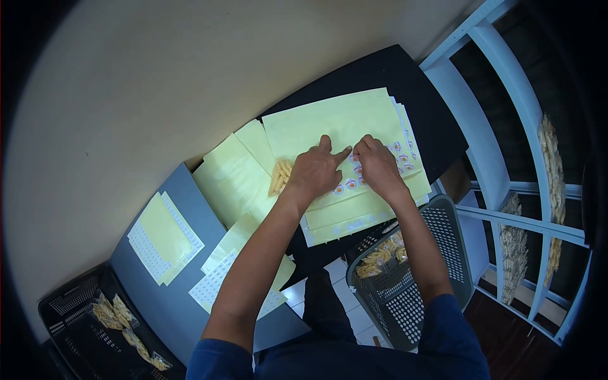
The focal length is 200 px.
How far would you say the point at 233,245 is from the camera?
1.257 ft

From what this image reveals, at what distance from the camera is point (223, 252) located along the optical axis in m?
0.385

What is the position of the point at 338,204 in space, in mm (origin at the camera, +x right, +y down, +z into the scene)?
(85, 8, 426)

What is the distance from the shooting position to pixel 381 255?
2.438 ft

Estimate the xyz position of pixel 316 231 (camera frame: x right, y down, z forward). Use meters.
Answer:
(0.038, 0.068, 0.432)

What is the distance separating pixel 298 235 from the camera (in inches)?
17.50

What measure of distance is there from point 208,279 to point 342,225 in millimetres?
334

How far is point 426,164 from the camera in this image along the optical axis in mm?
416

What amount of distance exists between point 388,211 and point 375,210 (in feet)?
0.114

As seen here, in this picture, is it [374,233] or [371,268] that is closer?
[374,233]

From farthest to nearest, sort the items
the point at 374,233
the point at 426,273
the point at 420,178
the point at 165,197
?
1. the point at 374,233
2. the point at 420,178
3. the point at 165,197
4. the point at 426,273

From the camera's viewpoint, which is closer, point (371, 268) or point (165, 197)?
point (165, 197)

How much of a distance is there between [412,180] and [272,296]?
16.62 inches

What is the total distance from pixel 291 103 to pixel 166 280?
544mm

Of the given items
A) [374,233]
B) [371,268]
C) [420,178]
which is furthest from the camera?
[371,268]

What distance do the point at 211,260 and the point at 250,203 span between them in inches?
6.37

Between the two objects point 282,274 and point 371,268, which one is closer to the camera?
point 282,274

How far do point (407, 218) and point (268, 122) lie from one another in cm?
35.8

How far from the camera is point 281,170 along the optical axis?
0.408 metres

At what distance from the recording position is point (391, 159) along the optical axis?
1.201 ft

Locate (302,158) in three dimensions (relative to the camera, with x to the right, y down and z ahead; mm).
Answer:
(5, -84, 378)

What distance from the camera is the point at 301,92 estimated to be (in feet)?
1.347

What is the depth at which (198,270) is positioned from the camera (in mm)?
390
